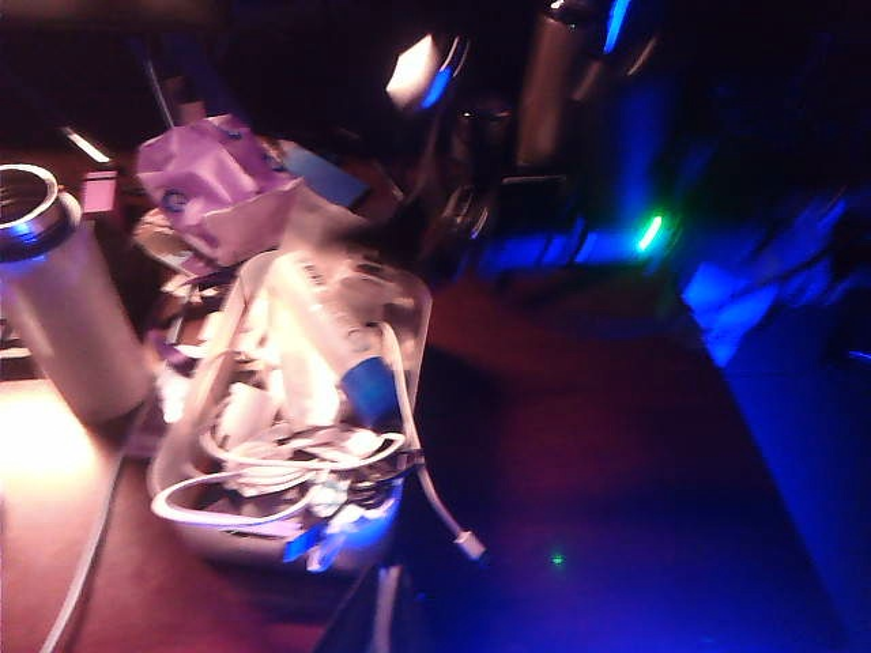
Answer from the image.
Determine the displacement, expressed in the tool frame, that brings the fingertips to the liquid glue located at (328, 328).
left 3.2 inches, down 5.6 inches, forward 13.1 inches

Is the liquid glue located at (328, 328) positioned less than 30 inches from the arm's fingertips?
yes

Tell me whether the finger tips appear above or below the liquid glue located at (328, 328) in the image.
below

